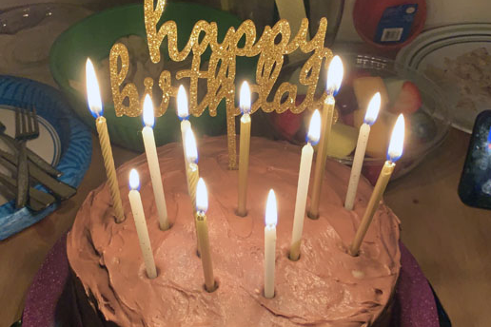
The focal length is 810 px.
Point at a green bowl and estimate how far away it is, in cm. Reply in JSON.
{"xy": [99, 48], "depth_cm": 87.3}
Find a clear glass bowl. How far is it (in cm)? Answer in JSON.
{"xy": [417, 123], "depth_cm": 80.5}
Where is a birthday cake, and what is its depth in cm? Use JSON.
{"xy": [233, 325], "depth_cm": 54.9}
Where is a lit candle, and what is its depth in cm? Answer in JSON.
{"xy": [324, 134], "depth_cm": 58.7}
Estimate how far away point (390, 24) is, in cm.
88.9
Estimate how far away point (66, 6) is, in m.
0.948
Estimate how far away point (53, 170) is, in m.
0.791
